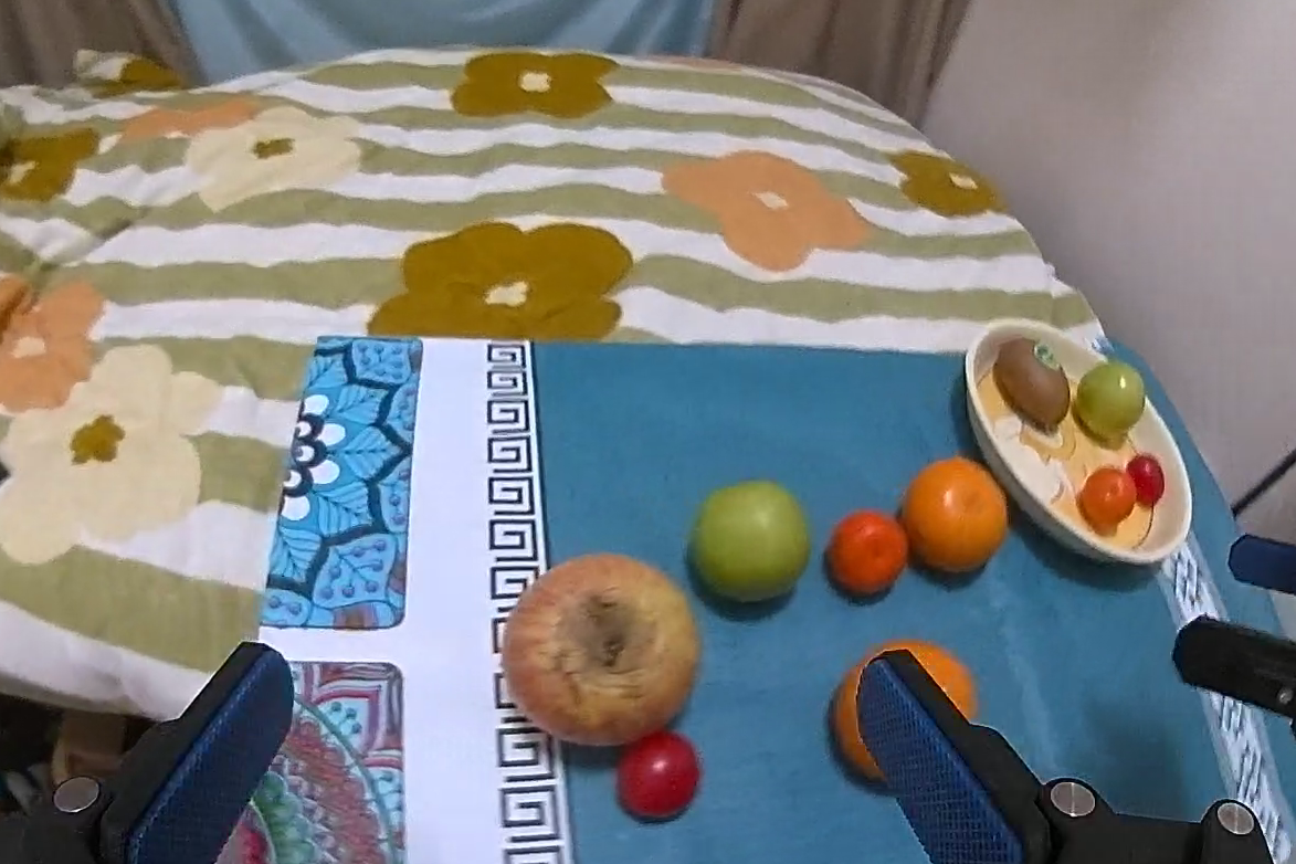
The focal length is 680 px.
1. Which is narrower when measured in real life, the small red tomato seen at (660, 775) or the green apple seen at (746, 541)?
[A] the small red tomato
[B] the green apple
A
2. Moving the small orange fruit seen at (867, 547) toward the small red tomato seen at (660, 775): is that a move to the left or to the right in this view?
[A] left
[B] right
A
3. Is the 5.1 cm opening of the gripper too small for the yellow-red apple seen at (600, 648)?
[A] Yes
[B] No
A
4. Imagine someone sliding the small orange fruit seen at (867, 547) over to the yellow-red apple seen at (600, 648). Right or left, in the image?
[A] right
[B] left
B
